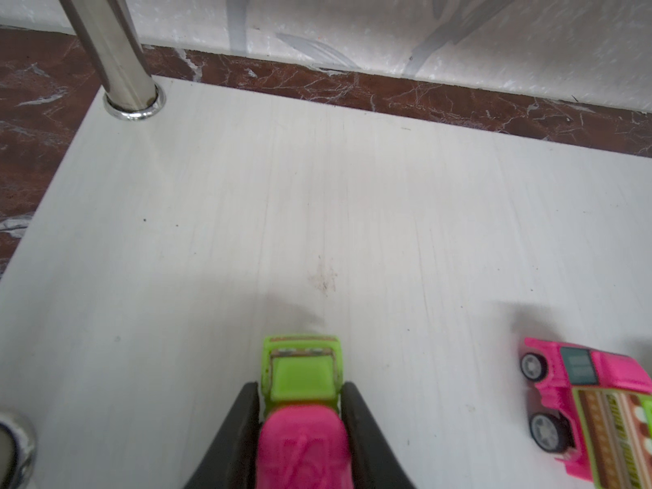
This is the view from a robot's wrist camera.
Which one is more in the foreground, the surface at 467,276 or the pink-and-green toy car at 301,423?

The pink-and-green toy car at 301,423

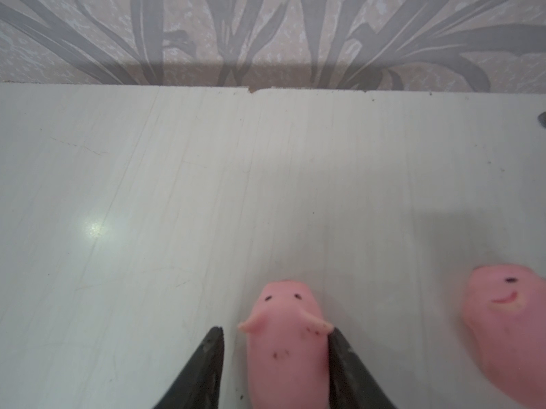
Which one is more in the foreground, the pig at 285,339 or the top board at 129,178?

The pig

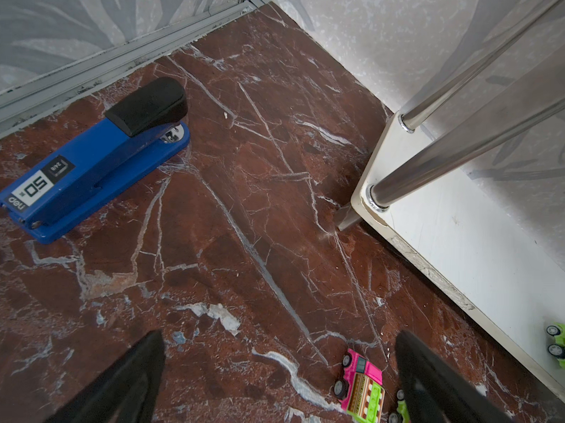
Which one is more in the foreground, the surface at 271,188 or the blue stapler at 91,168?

The blue stapler at 91,168

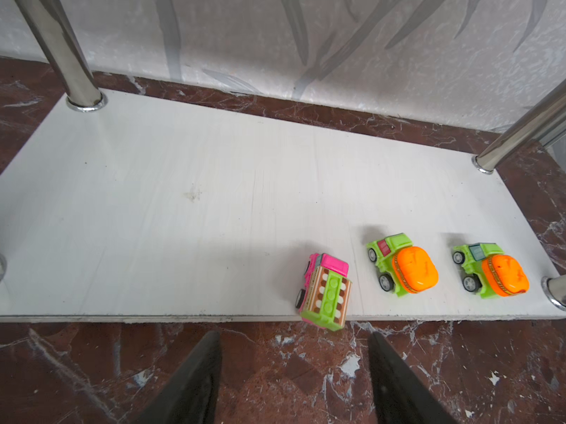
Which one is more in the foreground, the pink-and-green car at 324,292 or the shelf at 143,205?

The pink-and-green car

